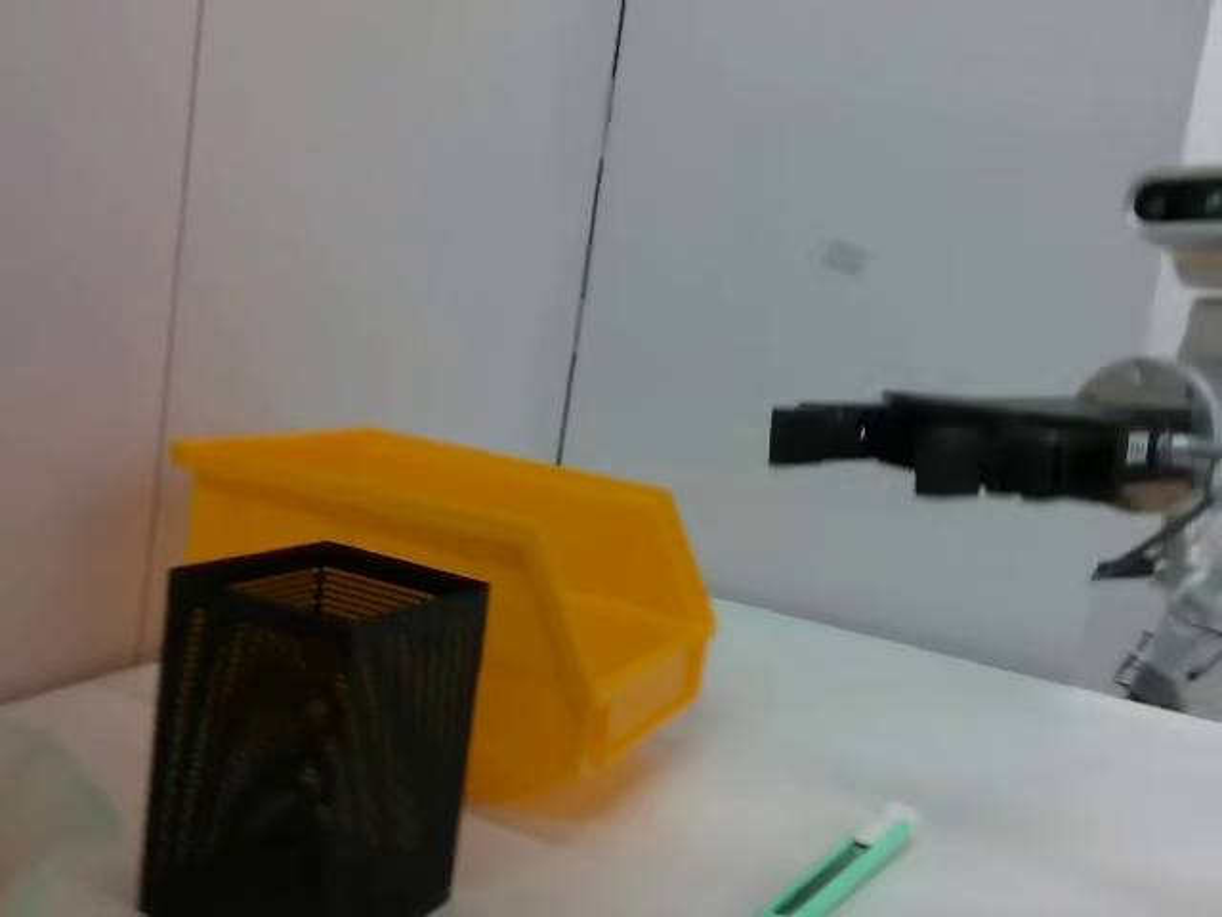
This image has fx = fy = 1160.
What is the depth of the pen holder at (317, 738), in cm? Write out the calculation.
True size ≈ 9.5 cm
Edge pixels: (156, 721), (468, 752)
Size in pixels = √((468 − 156)² + (752 − 721)²) = 314 px
Depth = focal length × true size ÷ size in pixels = 1160 × 9.5 ÷ 314 = 35.1 cm
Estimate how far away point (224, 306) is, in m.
0.588
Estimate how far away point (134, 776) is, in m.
0.454
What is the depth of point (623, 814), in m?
0.479
